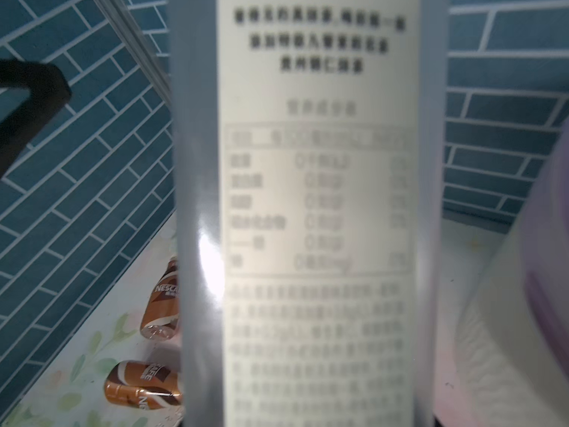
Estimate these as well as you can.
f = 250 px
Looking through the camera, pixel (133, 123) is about 60 centimetres away.
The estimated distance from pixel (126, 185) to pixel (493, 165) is 74 centimetres.
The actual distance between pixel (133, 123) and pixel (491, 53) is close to 66 centimetres.
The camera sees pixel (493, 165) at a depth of 37 centimetres.
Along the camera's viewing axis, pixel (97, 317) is 56 centimetres out.
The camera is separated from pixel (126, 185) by 63 centimetres.
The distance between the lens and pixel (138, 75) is 59 centimetres.
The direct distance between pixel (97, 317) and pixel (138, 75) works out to 49 centimetres.
